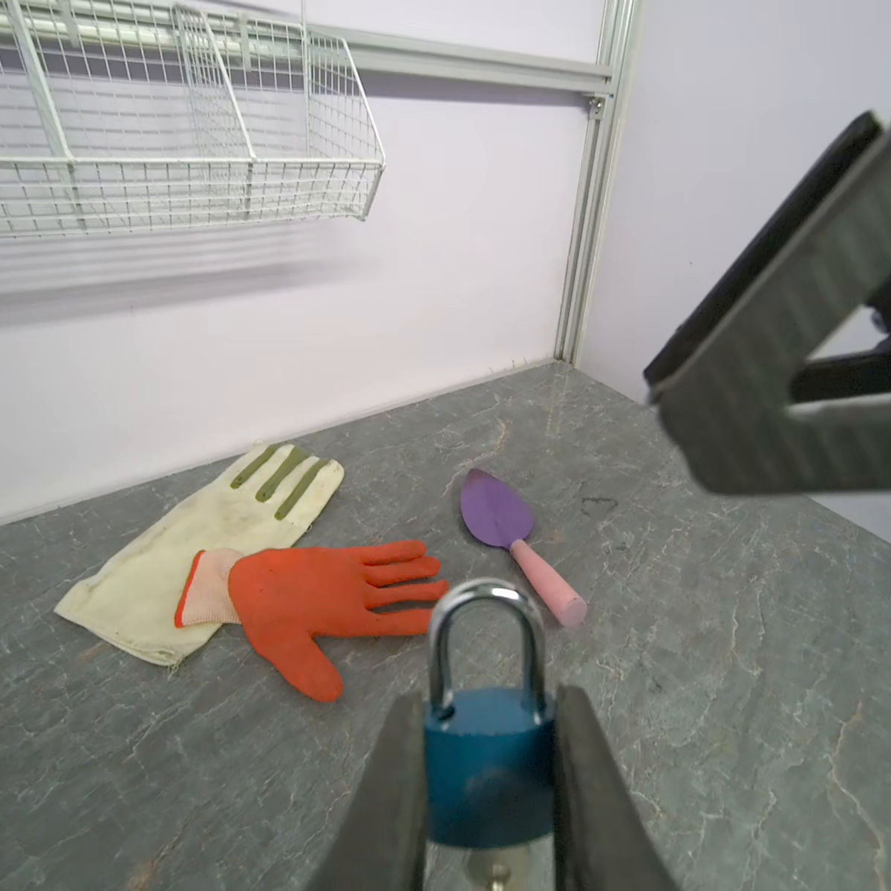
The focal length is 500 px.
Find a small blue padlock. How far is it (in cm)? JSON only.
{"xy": [487, 728], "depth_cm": 8.0}
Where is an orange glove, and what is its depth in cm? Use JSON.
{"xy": [304, 592], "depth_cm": 40.6}
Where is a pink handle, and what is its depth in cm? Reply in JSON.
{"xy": [566, 604], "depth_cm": 39.5}
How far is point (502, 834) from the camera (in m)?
0.07
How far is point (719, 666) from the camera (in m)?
0.41
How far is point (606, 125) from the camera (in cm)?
73.6
